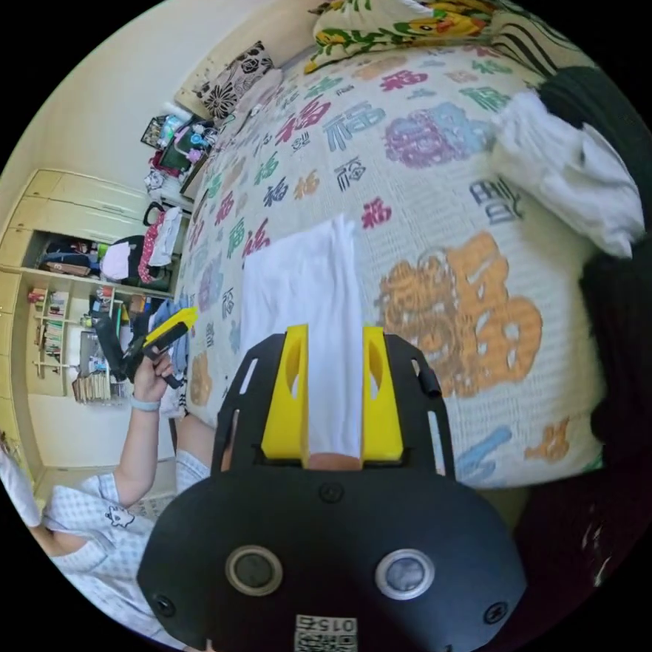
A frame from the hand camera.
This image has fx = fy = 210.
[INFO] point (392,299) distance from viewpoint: 22.6 cm
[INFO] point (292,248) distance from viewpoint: 33.6 cm
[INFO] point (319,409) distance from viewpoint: 25.7 cm
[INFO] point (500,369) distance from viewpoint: 15.2 cm
